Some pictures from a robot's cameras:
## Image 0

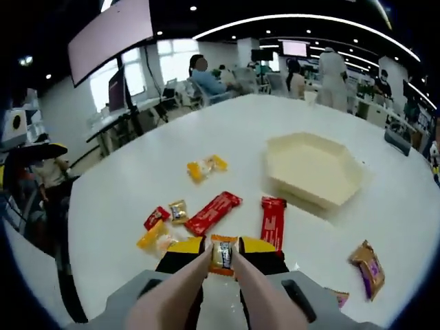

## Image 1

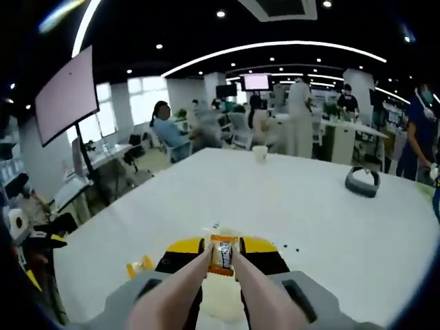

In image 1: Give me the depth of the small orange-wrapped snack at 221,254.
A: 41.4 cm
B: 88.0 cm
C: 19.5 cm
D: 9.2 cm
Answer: D
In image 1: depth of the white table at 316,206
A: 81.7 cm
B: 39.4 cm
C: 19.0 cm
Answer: B
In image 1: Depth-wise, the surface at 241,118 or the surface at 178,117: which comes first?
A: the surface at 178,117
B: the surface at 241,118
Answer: B
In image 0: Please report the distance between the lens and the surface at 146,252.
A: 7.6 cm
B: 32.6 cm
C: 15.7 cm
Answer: C
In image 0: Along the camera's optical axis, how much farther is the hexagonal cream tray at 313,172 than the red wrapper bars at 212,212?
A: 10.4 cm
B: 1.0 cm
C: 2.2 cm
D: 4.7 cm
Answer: D
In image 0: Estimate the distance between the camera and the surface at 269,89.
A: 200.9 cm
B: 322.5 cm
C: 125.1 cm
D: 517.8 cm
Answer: A
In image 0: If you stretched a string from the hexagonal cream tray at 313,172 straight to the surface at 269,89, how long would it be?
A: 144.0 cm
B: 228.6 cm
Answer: B
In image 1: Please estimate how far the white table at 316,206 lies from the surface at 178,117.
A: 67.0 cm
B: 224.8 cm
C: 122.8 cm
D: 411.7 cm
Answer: D
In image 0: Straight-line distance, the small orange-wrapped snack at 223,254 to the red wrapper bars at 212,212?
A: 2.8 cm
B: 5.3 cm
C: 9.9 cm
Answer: C
